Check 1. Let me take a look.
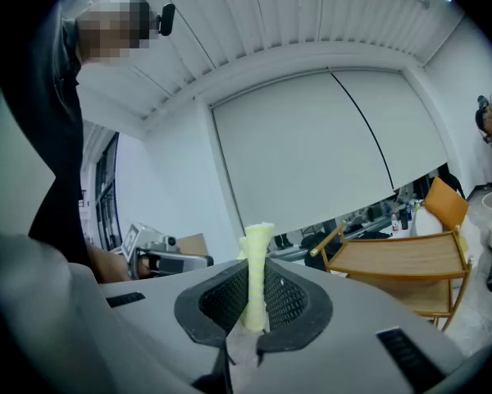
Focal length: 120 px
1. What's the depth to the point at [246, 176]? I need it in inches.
Around 50.6 inches.
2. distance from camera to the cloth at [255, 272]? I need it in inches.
Maybe 3.7 inches.
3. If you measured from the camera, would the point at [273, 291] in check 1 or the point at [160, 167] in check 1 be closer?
The nearer one is the point at [273, 291] in check 1.
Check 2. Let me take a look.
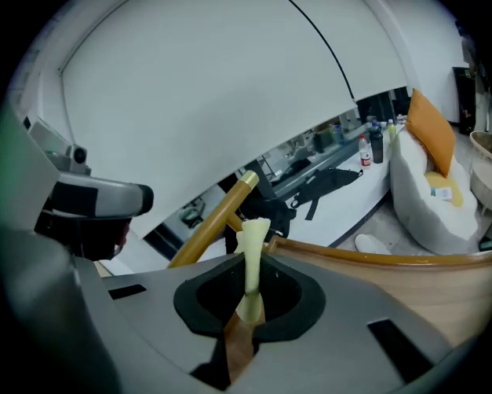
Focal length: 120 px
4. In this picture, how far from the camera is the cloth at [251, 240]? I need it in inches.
Maybe 4.1 inches.
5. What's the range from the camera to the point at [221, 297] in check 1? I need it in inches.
Roughly 2.5 inches.
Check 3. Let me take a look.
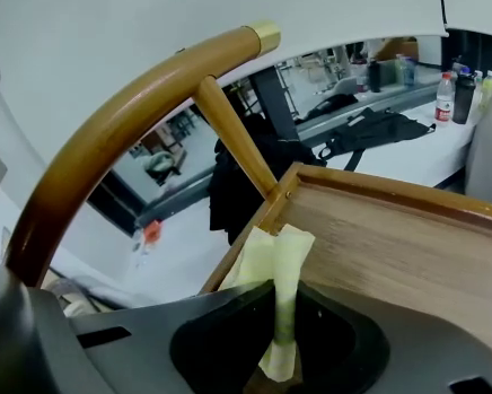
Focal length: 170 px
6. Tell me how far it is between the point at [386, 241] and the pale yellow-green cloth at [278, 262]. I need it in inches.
Looks like 2.8 inches.
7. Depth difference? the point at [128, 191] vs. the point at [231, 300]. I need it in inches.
Something like 34.1 inches.
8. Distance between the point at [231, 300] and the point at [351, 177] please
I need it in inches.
About 4.6 inches.
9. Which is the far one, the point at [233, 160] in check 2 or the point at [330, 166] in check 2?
I'd go with the point at [330, 166] in check 2.
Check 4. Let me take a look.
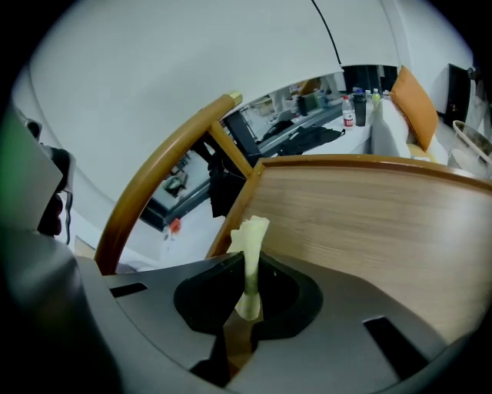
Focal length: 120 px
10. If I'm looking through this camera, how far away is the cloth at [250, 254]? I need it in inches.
Estimated at 3.7 inches.
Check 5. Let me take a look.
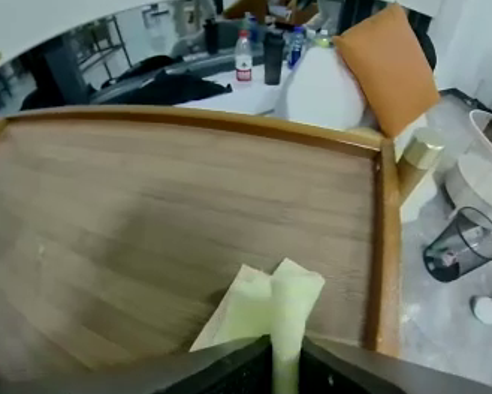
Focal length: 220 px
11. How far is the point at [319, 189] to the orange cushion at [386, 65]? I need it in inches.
About 37.4 inches, straight-line.
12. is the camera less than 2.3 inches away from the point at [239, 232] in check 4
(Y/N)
N.
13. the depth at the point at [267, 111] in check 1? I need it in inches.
Around 48.7 inches.
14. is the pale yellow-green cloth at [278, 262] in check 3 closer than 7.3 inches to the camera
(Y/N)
Y.
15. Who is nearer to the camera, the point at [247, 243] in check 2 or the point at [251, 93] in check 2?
The point at [247, 243] in check 2, by the look of it.
